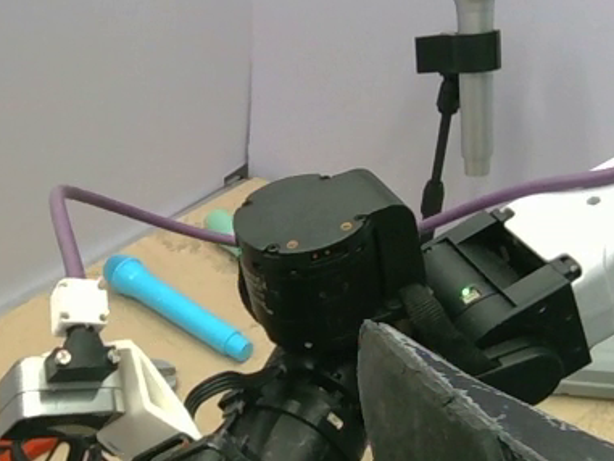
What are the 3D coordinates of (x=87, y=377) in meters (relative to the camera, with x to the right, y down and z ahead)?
(-0.077, 0.052, 0.236)

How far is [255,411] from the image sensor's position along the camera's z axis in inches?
11.06

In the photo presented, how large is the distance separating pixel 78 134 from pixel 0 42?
6.55 inches

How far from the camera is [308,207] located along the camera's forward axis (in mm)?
290

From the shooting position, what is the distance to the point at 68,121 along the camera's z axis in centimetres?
84.8

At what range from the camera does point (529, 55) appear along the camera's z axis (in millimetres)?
857

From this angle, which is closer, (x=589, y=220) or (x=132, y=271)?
(x=589, y=220)

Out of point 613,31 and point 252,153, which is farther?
point 252,153

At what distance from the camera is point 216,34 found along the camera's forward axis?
1017 mm

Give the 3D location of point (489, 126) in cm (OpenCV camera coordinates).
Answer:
(18.5, -10.9, 75.7)

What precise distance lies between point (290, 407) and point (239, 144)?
0.905 meters

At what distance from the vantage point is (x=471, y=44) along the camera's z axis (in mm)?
721

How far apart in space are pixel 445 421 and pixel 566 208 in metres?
0.254

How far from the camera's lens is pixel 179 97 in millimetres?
1001

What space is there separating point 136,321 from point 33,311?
0.448 ft

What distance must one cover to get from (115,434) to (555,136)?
0.753 meters

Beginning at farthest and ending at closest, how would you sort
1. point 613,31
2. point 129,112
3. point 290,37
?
point 290,37
point 129,112
point 613,31

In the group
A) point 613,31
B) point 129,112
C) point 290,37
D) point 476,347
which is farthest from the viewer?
point 290,37

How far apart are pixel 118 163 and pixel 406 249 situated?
727 millimetres

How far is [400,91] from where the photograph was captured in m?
0.973

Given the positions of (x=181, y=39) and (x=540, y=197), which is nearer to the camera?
(x=540, y=197)

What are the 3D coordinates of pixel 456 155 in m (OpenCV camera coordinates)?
(0.194, -0.100, 0.963)

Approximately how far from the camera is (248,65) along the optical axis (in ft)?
3.615
